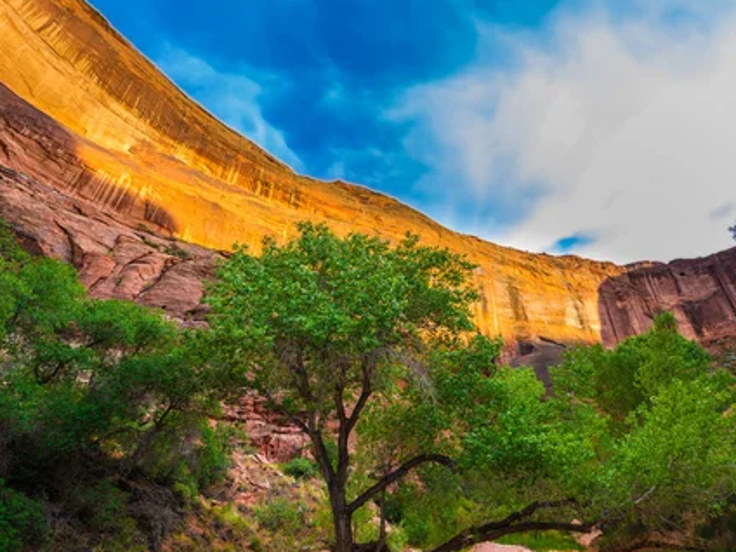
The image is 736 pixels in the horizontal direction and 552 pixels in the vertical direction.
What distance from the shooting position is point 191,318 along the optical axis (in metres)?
32.4

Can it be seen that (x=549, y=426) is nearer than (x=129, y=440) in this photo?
Yes

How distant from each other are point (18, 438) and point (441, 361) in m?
11.5

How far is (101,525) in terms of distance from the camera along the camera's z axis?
46.0ft

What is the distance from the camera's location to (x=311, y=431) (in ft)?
40.1

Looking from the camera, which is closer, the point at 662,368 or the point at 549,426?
the point at 549,426

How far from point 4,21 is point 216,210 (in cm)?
2739

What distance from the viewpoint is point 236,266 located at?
11.9 m

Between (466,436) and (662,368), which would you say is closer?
(466,436)

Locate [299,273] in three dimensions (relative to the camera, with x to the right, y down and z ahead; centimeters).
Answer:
(-151, -7, 1078)

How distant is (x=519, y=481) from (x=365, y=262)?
19.3 feet

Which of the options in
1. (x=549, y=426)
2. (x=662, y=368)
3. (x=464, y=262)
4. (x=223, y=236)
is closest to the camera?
(x=549, y=426)

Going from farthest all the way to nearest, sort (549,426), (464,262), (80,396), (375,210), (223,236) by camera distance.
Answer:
(375,210)
(223,236)
(80,396)
(464,262)
(549,426)

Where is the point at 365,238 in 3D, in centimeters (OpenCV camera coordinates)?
(-2, -106, 1313)

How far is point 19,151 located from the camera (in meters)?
39.2

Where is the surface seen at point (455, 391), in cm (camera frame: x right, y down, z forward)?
(212, 272, 1087)

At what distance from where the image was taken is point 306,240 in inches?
490

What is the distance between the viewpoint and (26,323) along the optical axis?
13343 mm

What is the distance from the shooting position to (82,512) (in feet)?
46.3

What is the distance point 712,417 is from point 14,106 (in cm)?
5121

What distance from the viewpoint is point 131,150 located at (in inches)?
2045

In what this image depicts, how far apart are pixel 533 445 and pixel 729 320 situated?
82158mm

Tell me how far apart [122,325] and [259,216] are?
129 feet
